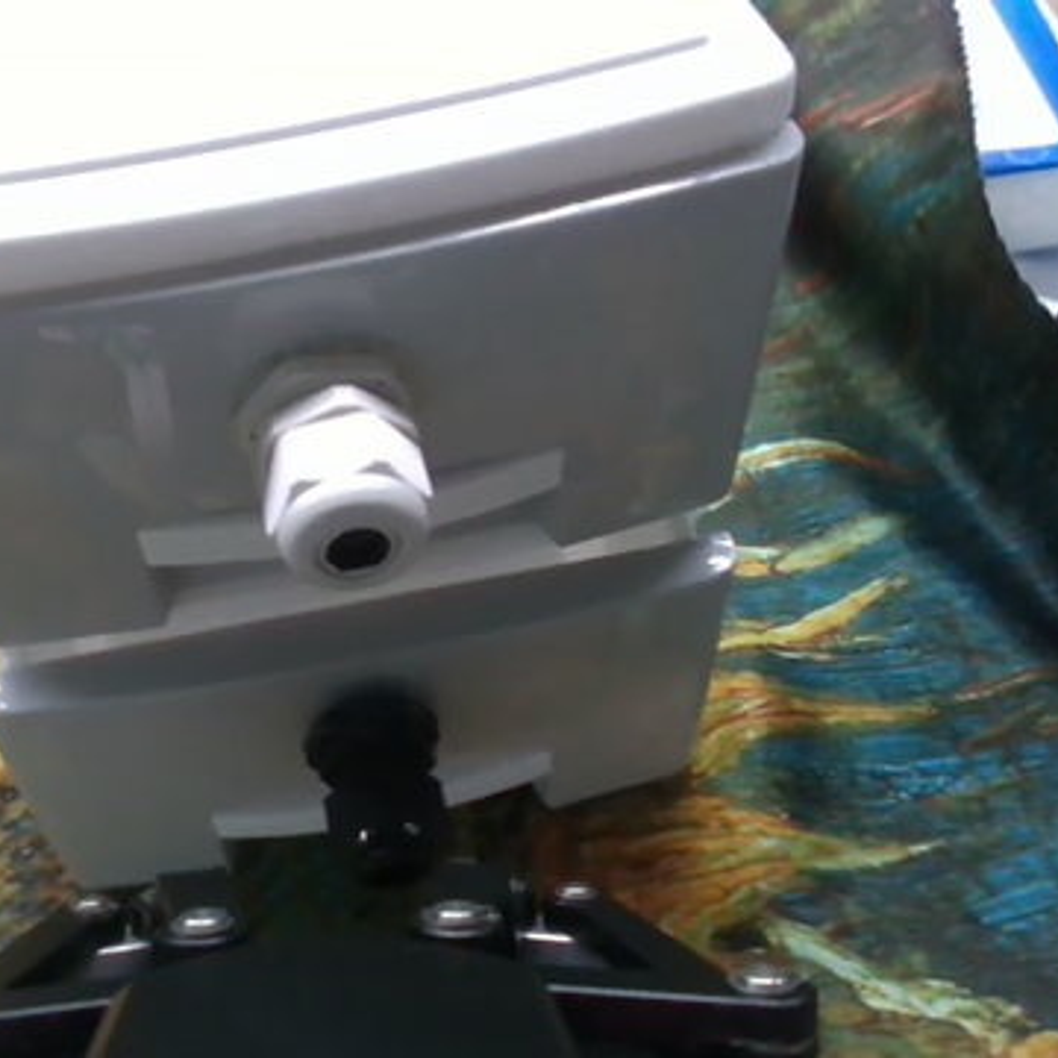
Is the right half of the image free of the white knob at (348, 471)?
yes
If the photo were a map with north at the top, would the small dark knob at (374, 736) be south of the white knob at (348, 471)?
yes
